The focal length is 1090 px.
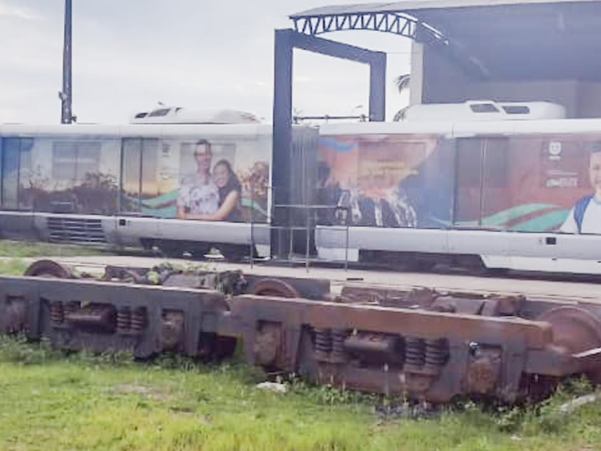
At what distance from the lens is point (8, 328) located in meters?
10.2

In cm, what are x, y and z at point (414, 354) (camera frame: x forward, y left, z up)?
(787, -82, -93)

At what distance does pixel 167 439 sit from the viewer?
643 cm

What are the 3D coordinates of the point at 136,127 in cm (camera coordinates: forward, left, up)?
(2321, 346, 206)

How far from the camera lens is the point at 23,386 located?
8228mm

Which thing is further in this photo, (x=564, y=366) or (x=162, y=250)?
(x=162, y=250)

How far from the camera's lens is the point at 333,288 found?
1559cm

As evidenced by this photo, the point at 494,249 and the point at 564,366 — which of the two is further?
the point at 494,249

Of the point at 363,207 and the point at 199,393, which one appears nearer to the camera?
the point at 199,393

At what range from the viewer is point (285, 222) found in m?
21.5

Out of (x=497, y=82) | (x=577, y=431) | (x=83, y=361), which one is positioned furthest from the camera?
(x=497, y=82)

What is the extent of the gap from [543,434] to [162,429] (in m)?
2.40

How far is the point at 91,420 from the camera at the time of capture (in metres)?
6.93

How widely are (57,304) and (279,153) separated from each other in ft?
38.2

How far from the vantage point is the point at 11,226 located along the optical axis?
81.7 feet

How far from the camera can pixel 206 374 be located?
351 inches

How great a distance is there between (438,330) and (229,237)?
14605mm

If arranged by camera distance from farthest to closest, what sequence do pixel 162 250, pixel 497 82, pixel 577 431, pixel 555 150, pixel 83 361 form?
1. pixel 497 82
2. pixel 162 250
3. pixel 555 150
4. pixel 83 361
5. pixel 577 431

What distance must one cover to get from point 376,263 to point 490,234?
2.70 meters

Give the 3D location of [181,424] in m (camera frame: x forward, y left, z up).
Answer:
(6.79, 0.74, -1.23)

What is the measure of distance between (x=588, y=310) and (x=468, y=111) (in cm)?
1227

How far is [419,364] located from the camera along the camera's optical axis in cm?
785

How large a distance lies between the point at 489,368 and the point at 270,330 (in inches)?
77.2
